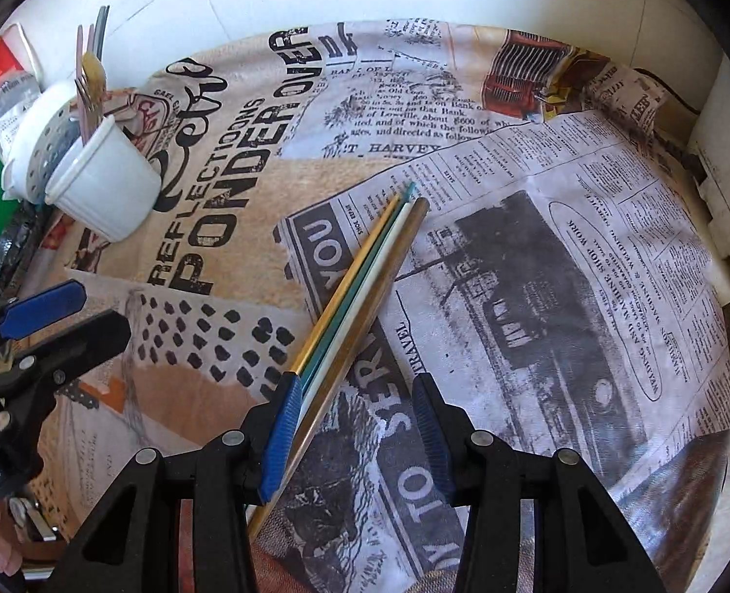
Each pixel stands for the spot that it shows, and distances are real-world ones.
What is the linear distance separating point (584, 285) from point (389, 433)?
127 mm

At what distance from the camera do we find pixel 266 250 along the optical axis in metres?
0.169

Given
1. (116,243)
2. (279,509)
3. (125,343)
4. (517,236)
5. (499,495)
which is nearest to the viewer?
(499,495)

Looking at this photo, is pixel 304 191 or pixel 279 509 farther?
pixel 304 191

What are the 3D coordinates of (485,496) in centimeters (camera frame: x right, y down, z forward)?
(2.8, 4.5, 5.4)

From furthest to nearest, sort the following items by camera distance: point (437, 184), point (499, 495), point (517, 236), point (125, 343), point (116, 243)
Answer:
point (116, 243), point (437, 184), point (517, 236), point (125, 343), point (499, 495)

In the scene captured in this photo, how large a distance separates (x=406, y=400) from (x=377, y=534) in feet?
0.218

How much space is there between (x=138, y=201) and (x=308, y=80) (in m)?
0.201

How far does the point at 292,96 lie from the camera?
235 mm

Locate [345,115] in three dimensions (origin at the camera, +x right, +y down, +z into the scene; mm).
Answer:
(-14, -144, 208)

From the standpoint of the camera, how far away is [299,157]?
7.73 inches

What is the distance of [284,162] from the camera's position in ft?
0.644

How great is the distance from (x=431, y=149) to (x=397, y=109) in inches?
2.22

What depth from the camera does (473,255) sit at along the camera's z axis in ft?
0.479

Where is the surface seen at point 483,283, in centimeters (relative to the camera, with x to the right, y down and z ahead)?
(5.8, -0.7, 13.9)

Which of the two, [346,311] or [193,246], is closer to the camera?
[346,311]

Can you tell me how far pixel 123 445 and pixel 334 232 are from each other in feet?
0.665

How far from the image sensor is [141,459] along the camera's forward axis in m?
0.057

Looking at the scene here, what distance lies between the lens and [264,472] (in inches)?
2.60

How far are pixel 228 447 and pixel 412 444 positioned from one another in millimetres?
81

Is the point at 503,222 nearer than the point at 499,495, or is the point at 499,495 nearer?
the point at 499,495

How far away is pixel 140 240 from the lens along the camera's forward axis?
7.86 inches

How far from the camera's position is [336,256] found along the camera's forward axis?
16.0cm
